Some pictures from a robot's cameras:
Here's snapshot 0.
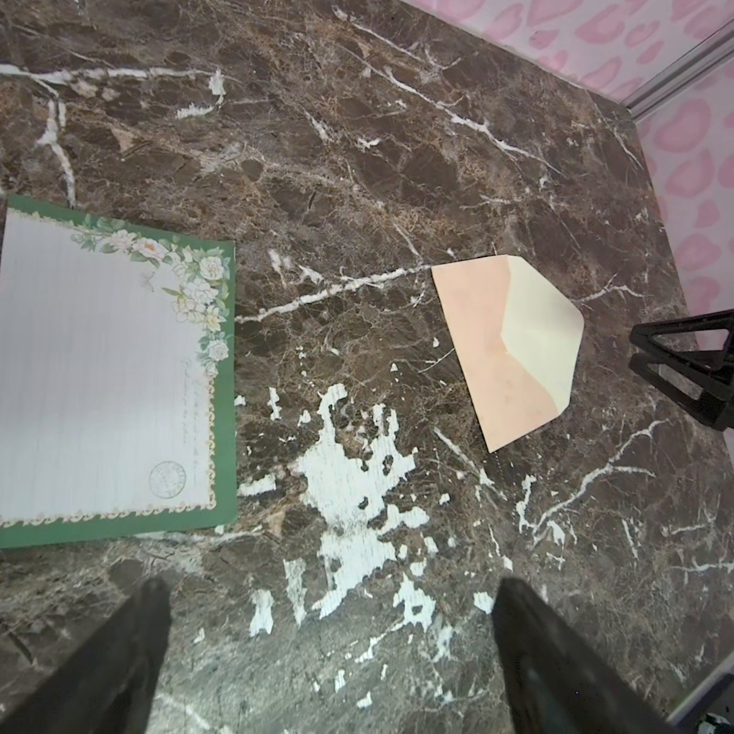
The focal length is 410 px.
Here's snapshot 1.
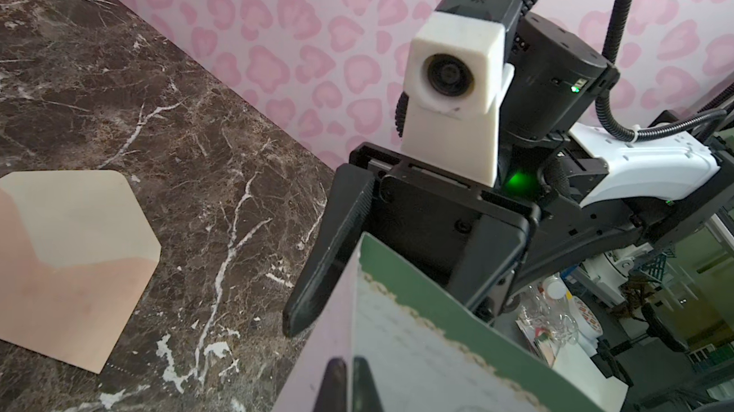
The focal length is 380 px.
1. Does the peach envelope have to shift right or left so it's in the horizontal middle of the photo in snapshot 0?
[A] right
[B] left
B
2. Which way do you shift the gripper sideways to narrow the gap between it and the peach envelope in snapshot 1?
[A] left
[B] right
A
